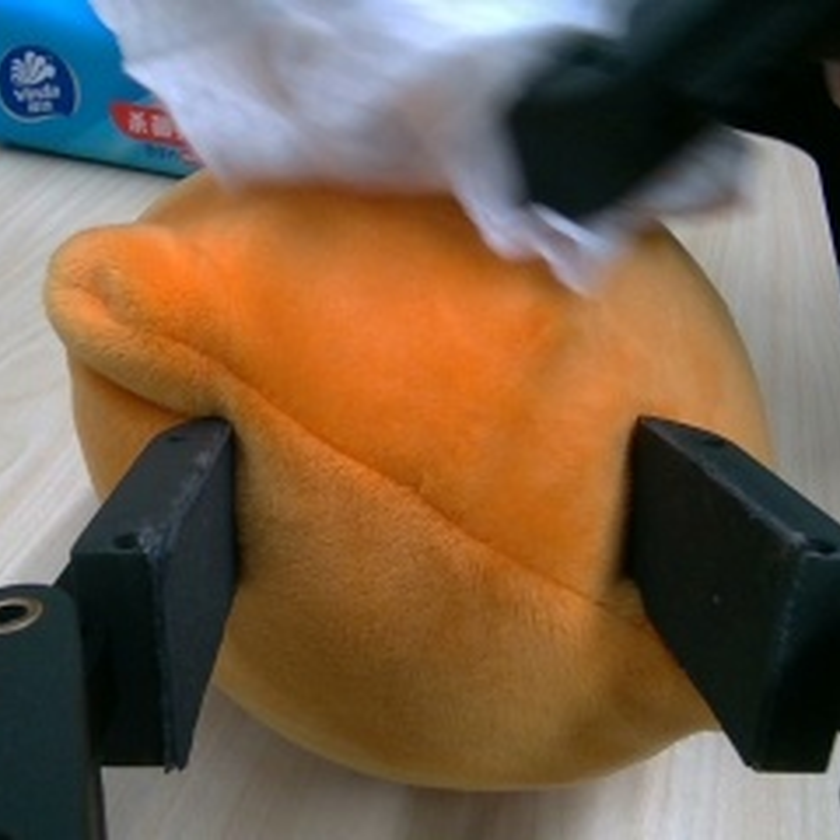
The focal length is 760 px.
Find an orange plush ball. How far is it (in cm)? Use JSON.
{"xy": [414, 435], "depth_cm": 9.2}
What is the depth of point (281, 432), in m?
0.087
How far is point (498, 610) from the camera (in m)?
0.085
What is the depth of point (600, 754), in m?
0.091
